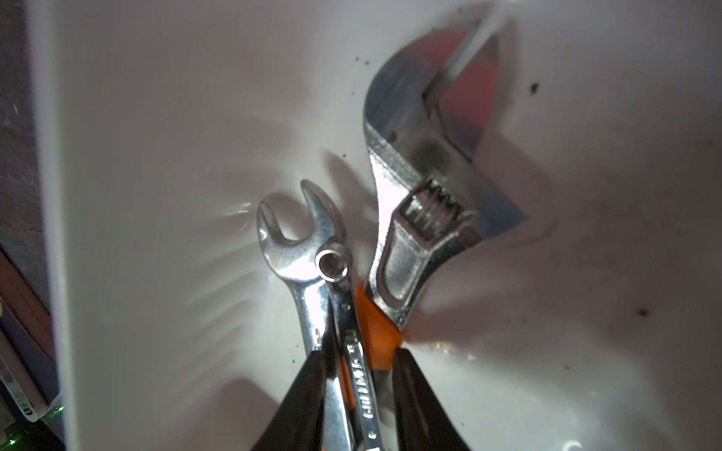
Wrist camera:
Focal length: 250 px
Along the camera's viewing axis, pixel x=414, y=308 is 0.10 m out.
Relative to the camera, pixel x=440, y=230 sits at a depth of 0.08 m.
The range from the camera to pixel x=253, y=305 is 0.13 m.
Pixel x=618, y=69 sits 0.06 m from the camera.
As the crow flies, pixel x=489, y=356 to pixel x=412, y=154 is 0.08 m.
The z-distance from the camera to pixel x=630, y=380 is 0.08 m.
Pixel x=412, y=154 lies at roughly 0.08 m from the camera.
The camera is separated from pixel x=489, y=356 by 0.10 m.
